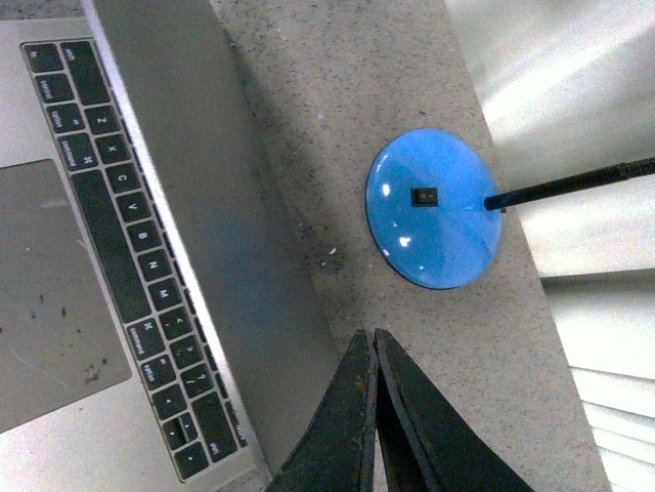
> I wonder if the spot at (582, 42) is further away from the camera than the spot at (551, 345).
Nope
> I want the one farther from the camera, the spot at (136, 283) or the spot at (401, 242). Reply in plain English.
The farther one is the spot at (401, 242).
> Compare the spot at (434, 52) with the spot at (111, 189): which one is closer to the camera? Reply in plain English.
The spot at (111, 189).
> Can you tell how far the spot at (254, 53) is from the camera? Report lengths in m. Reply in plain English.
About 0.305 m.
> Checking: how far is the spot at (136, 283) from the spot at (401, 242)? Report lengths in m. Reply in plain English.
Best guess: 0.190 m.
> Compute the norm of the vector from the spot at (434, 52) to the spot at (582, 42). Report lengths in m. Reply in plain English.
~0.123 m
